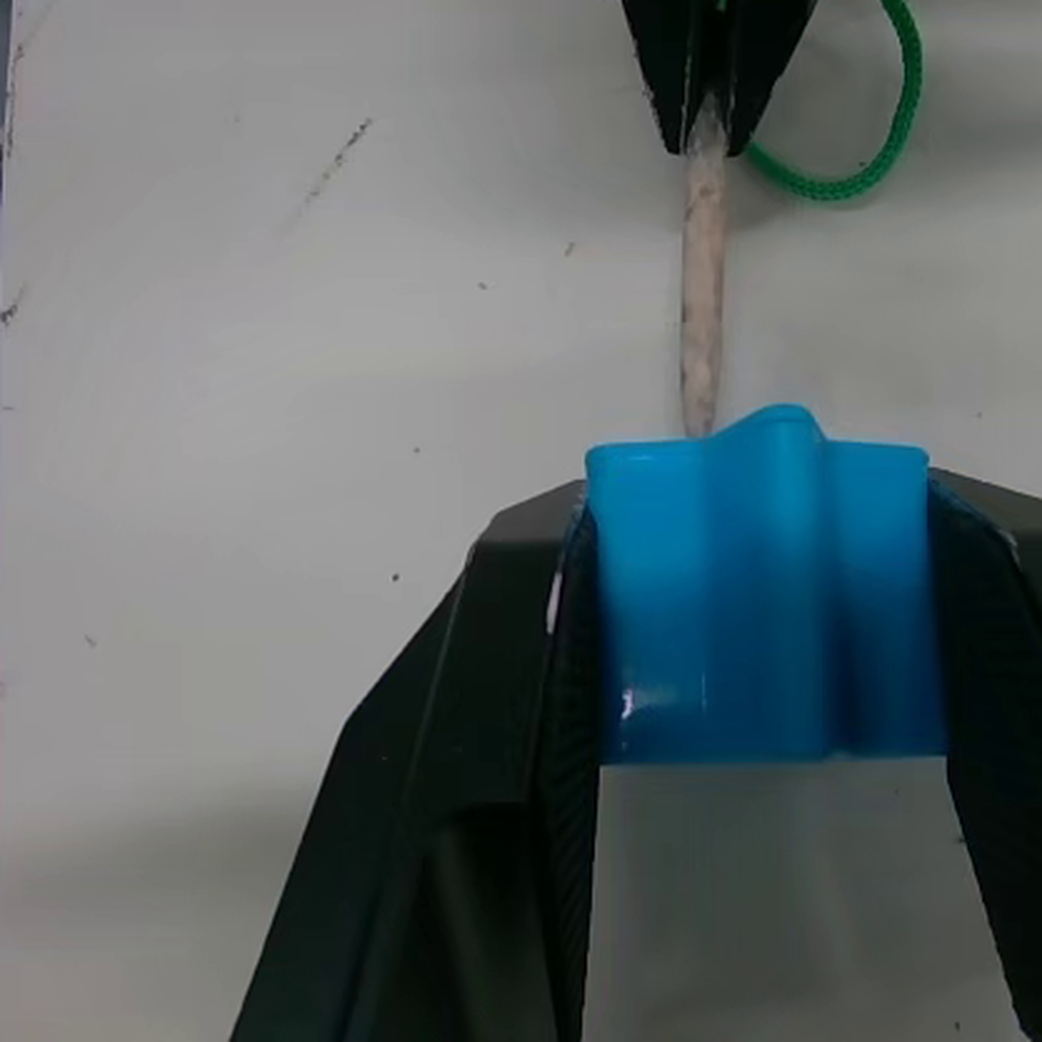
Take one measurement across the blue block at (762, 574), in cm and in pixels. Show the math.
Real size ~ 3.0 cm
Opposite edges: (752, 412), (775, 761)
Size in pixels = sqrt((775 - 752)**2 + (761 - 412)**2) = 350 px
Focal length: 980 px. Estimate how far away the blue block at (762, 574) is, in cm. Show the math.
Depth = focal length * real size / size in pixels = 980 * 3.0 / 350 = 8.4 cm
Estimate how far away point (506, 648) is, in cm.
6.7
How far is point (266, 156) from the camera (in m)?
0.130
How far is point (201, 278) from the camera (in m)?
0.123
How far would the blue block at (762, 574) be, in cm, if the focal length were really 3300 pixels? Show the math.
Depth = focal length * real size / size in pixels = 3300 * 3.0 / 350 = 28.3 cm
